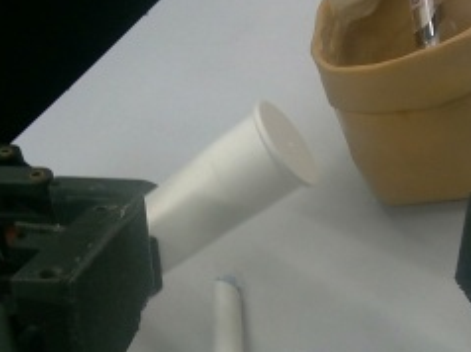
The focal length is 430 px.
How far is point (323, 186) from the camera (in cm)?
21.3
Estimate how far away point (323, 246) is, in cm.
19.2
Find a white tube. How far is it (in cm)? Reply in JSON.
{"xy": [256, 163], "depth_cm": 10.8}
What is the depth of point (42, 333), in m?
0.067
